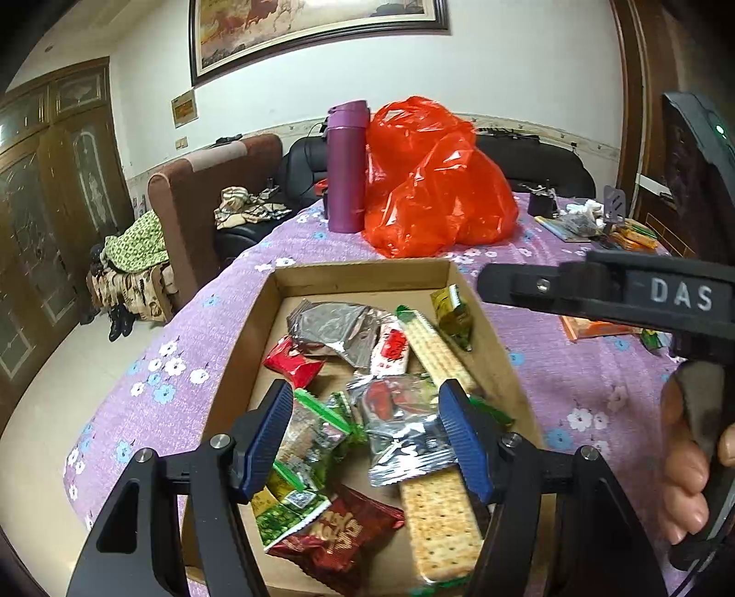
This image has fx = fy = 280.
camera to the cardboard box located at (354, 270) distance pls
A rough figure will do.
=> 31 cm
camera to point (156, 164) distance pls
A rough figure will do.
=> 192 cm
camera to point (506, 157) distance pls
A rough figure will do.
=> 126 cm
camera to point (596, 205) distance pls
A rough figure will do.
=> 42 cm
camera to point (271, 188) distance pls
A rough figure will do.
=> 156 cm
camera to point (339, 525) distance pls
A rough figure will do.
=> 11 cm
